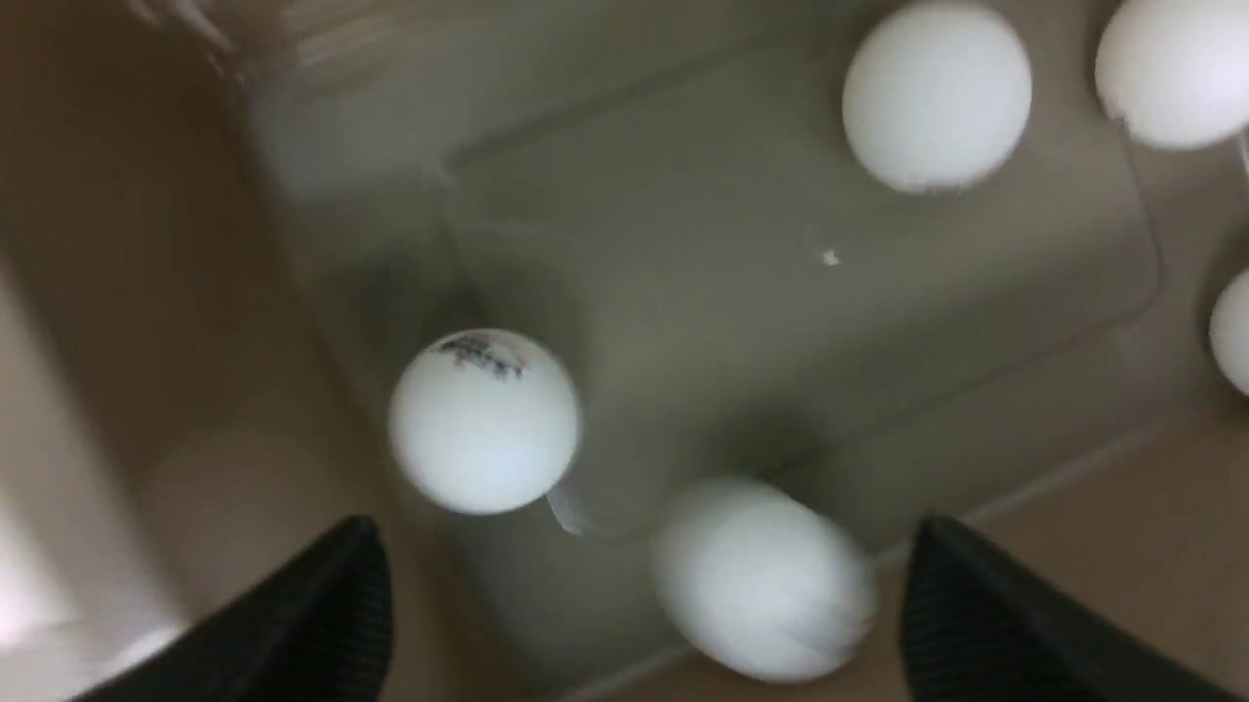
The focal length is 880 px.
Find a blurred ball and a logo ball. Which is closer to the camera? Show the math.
Blurred ball: pixel (761, 579), depth ≈ 19.6 cm
Logo ball: pixel (484, 420), depth ≈ 16.9 cm
Depths: 16.9 < 19.6
Answer: logo ball
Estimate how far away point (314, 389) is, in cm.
18.2
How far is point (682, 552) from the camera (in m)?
0.209
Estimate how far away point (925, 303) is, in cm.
22.8
